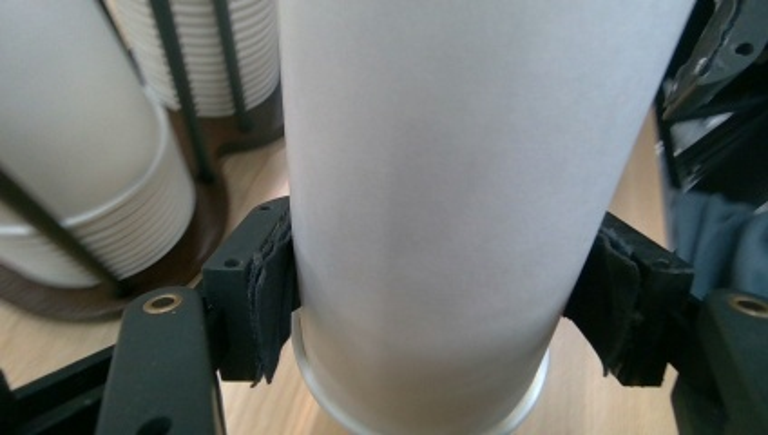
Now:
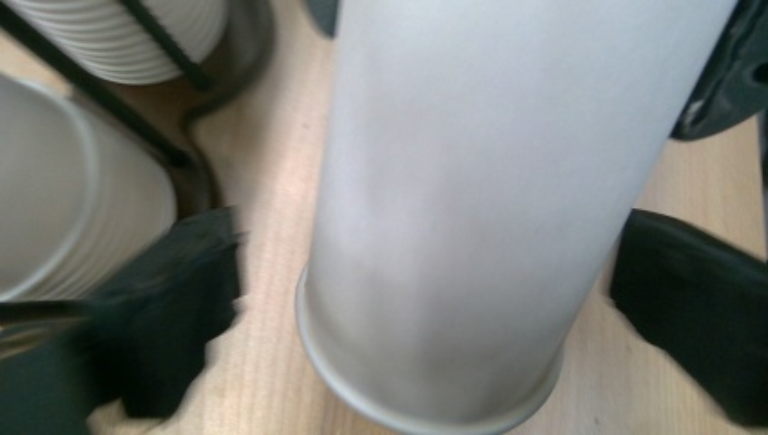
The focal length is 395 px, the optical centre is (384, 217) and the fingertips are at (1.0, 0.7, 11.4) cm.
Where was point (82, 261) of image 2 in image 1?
[122, 218]
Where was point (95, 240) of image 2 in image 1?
[139, 205]
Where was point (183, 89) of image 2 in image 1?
[229, 127]
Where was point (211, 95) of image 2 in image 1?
[247, 137]
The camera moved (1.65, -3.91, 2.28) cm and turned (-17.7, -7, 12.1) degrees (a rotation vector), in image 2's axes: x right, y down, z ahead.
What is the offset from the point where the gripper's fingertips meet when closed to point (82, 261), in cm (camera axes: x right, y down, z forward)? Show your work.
Match in image 1: (122, 218)
Lens distortion: small
Corrected for the turn = (122, 218) rotated by (17.7, 7, -12.1) degrees = (174, 146)
Shift in y = 146 - 261 = -115 px
Pixels from centre = 146 - 217 = -71 px
Depth = (focal length * move down - pixels from centre * move ahead) / shift = (395 * (-3.91) - (-71) * 2.28) / (-115) = (-1544.45 - (-161.88)) / (-115) = -1382.57 / (-115) = 12.0 cm
Right of the camera = (x - centre x) * depth / focal length = (82 - 384) * 12.0 / 395 = -9.2 cm
Down from the camera = (y - centre y) * depth / focal length = (261 - 217) * 12.0 / 395 = 1.3 cm
Offset = (right, down, depth) - fingertips = (-9.2, 1.3, 12.0) - (1.0, 0.7, 11.4) = (-10.2, 0.6, 0.6) cm
If I closed now, would that point be between the fingertips? no
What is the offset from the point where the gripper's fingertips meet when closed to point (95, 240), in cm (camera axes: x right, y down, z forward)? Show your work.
Match in image 1: (139, 205)
Lens distortion: small
Corrected for the turn = (139, 205) rotated by (17.7, 7, -12.1) degrees = (184, 130)
Shift in y = 130 - 240 = -110 px
Pixels from centre = 130 - 217 = -87 px
Depth = (focal length * move down - pixels from centre * move ahead) / shift = (395 * (-3.91) - (-87) * 2.28) / (-110) = (-1544.45 - (-198.36)) / (-110) = -1346.09 / (-110) = 12.2 cm
Right of the camera = (x - centre x) * depth / focal length = (95 - 384) * 12.2 / 395 = -8.9 cm
Down from the camera = (y - centre y) * depth / focal length = (240 - 217) * 12.2 / 395 = 0.7 cm
Offset = (right, down, depth) - fingertips = (-8.9, 0.7, 12.2) - (1.0, 0.7, 11.4) = (-9.9, 0.0, 0.8) cm
If I closed now, would that point be between the fingertips? no
